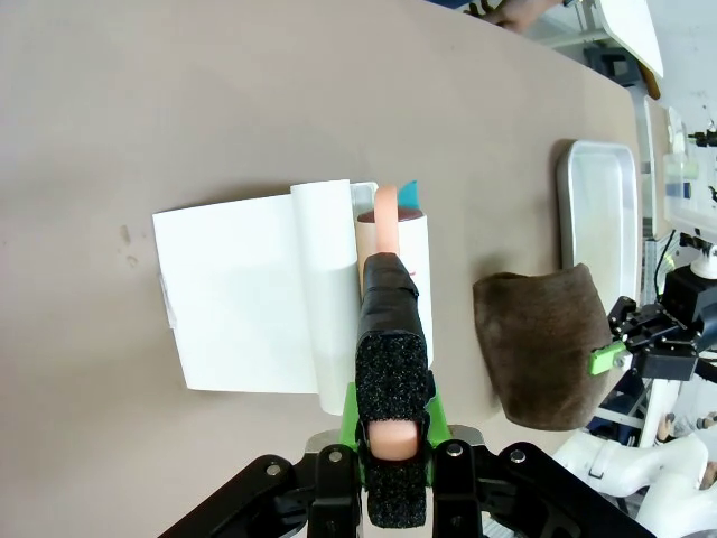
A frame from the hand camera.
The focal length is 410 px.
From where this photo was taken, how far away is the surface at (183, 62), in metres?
About 0.198 metres.
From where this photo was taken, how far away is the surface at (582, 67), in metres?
About 0.492 metres.
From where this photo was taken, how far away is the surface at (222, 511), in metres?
About 0.076 metres.
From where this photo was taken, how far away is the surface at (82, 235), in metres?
About 0.179 metres.
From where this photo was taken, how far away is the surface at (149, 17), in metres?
About 0.180 metres.
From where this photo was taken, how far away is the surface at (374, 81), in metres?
About 0.279 metres.
